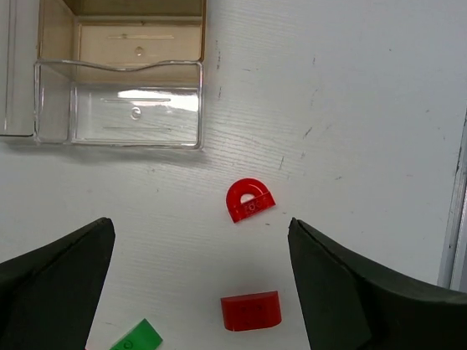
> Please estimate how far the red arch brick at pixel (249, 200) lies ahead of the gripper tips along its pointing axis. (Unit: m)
0.131 m
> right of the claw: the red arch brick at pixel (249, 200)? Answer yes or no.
yes
